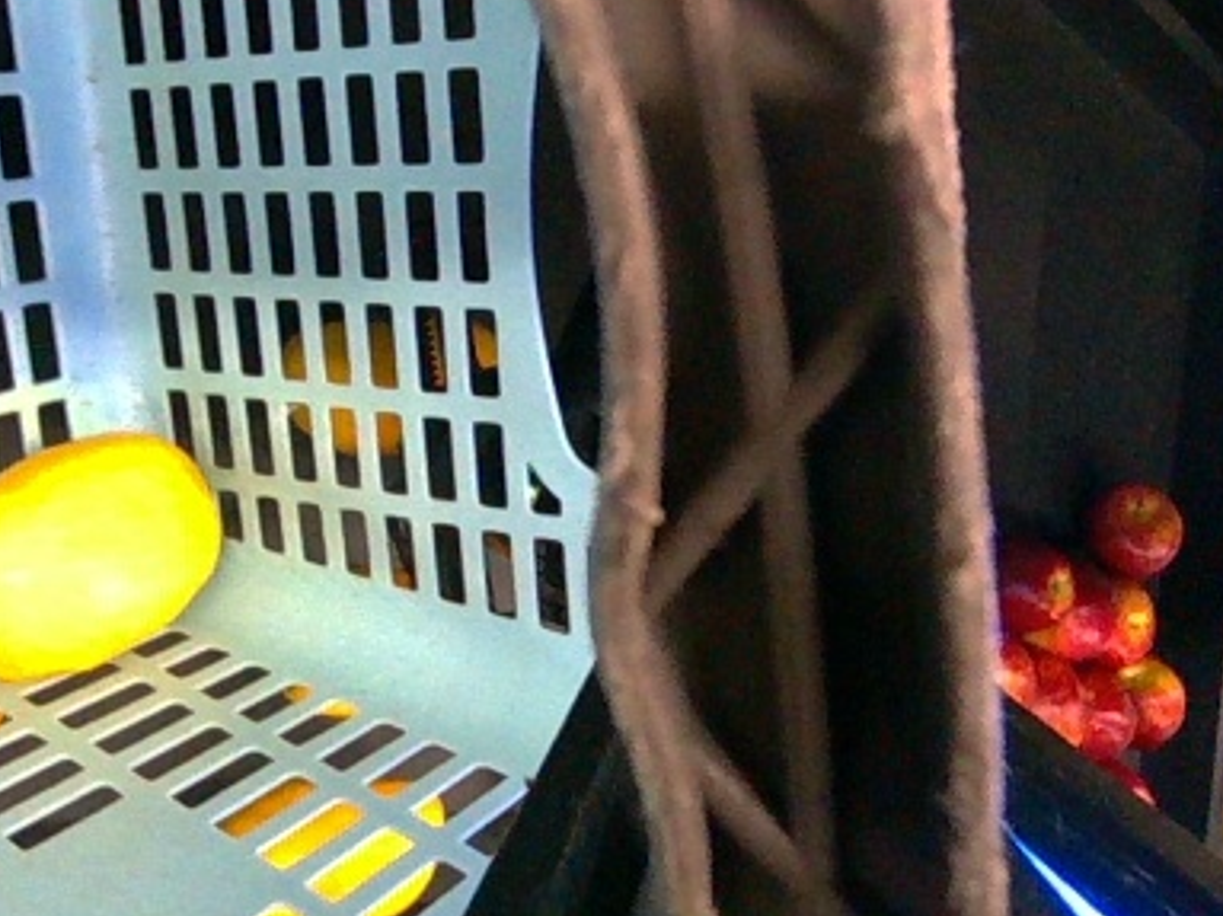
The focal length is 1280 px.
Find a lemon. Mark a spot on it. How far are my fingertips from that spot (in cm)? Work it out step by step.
Where the fingertips would meet: pixel (710, 643), depth ≈ 10.2 cm
Lemon: pixel (62, 553), depth ≈ 30.9 cm
Ahead = object depth - fingertip depth = 30.9 - 10.2 = 20.7 cm
Right of the fingertips ≈ -14.0 cm
Down from the fingertips ≈ 2.2 cm
Distance = √(ahead² + right² + down²) = √(20.7² + (-14.0)² + 2.2²) = 25.1 cm
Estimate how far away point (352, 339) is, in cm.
30.2
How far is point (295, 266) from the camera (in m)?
0.314
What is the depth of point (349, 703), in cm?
30.7
